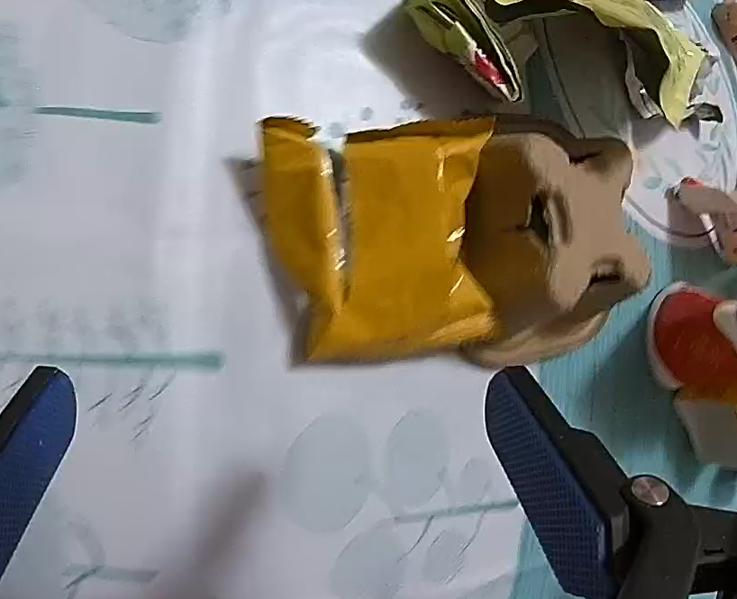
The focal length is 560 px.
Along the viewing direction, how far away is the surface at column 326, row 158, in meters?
0.158 meters
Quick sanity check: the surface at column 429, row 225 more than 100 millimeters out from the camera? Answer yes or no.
yes
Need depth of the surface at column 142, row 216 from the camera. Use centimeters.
15.8 centimeters
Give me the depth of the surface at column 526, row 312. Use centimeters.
17.7 centimeters
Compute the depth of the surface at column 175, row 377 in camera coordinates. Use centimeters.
16.0 centimeters
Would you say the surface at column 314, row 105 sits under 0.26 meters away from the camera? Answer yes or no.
yes
